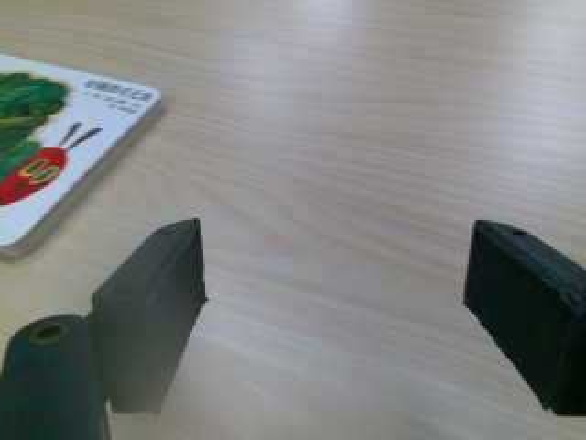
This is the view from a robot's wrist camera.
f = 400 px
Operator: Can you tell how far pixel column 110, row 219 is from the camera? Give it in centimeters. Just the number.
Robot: 20.2
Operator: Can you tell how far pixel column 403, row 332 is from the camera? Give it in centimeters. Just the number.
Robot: 15.2
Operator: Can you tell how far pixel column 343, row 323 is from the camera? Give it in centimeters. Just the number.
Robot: 15.6
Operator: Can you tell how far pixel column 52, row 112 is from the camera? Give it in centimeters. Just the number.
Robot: 24.4
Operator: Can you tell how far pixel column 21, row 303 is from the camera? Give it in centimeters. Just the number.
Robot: 17.6
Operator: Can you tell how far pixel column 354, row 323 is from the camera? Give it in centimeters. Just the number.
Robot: 15.6
